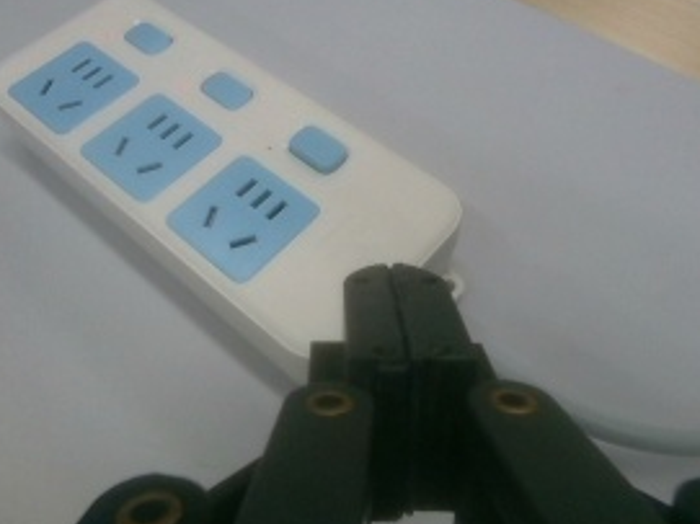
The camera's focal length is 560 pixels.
> Compare the depth of the spot at (x=417, y=401) and the spot at (x=497, y=342); which is closer to the camera?
[A] the spot at (x=497, y=342)
[B] the spot at (x=417, y=401)
B
> I'm trying to tell which is farther from the camera, the spot at (x=414, y=246) or the spot at (x=24, y=212).
[A] the spot at (x=414, y=246)
[B] the spot at (x=24, y=212)
B
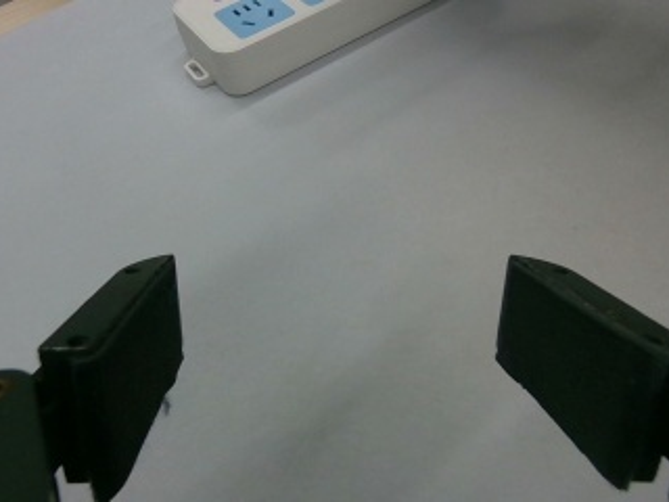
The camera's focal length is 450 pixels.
> Compare the depth of the spot at (x=661, y=360) and the spot at (x=247, y=218); which is closer to the camera?
[A] the spot at (x=247, y=218)
[B] the spot at (x=661, y=360)
B
> I'm trying to tell which is farther from the camera, the spot at (x=360, y=130) or the spot at (x=563, y=26).
[A] the spot at (x=360, y=130)
[B] the spot at (x=563, y=26)
B
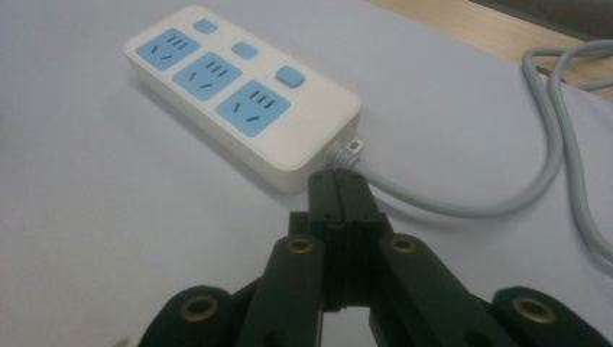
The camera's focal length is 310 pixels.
> Compare the depth of the spot at (x=123, y=286) and the spot at (x=99, y=155); which is closer to the camera?
[A] the spot at (x=99, y=155)
[B] the spot at (x=123, y=286)
B
> I'm trying to tell which is farther from the camera, the spot at (x=555, y=211) or the spot at (x=541, y=55).
[A] the spot at (x=541, y=55)
[B] the spot at (x=555, y=211)
A
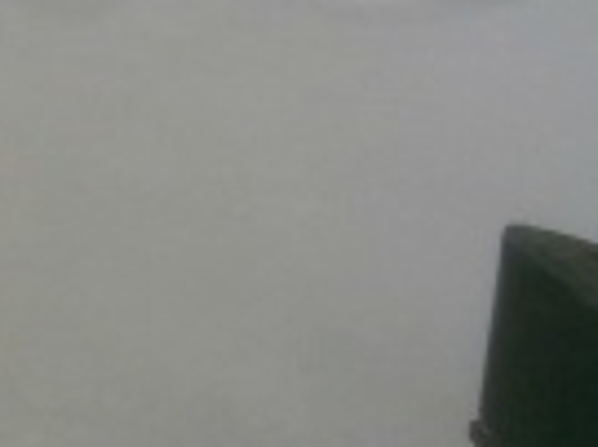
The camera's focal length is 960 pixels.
> Compare the depth of the spot at (x=343, y=28) and the spot at (x=578, y=201); which is closer to the camera?
[A] the spot at (x=343, y=28)
[B] the spot at (x=578, y=201)
B
